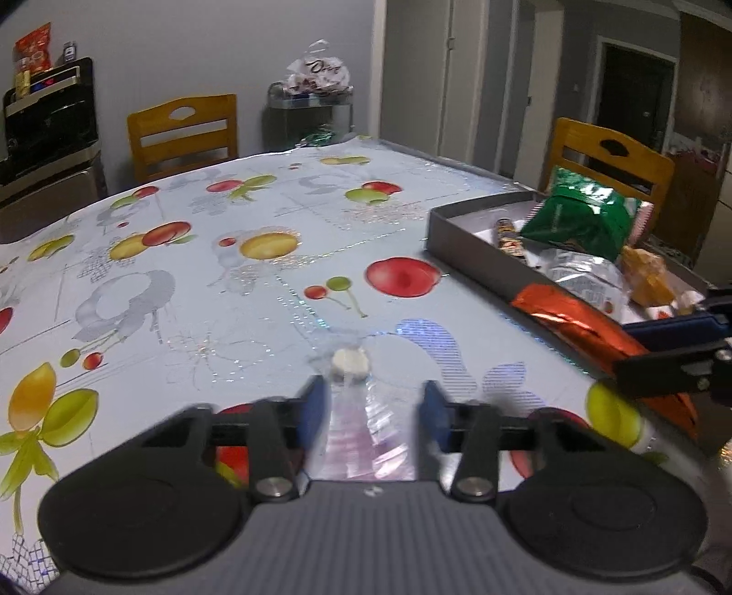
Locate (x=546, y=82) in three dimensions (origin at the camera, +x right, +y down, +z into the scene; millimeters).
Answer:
(1688, -2150, 2430)

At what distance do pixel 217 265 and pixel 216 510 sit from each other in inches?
10.16

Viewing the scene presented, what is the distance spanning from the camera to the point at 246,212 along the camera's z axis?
0.367 metres

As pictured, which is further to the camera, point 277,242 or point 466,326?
point 277,242

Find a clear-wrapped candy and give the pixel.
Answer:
(349,361)

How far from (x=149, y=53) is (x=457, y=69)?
1.974 meters

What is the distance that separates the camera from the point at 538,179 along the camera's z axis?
297.0 cm

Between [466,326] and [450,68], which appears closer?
[466,326]

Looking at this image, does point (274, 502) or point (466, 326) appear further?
point (466, 326)

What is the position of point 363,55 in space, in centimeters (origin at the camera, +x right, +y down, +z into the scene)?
(-3.9, -126.0, 137.5)

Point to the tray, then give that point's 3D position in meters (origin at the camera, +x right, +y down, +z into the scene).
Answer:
[476,261], at (0.081, -0.034, 0.255)

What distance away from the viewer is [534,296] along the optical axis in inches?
5.55

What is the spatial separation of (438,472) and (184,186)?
1.754 feet

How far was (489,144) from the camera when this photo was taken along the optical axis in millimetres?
2294

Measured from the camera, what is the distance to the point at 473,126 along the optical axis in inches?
82.11

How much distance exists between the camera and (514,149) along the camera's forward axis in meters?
2.890

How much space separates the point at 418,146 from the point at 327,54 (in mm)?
1483

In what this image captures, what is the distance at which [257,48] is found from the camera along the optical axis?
106.5 centimetres

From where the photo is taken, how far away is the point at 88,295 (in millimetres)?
229
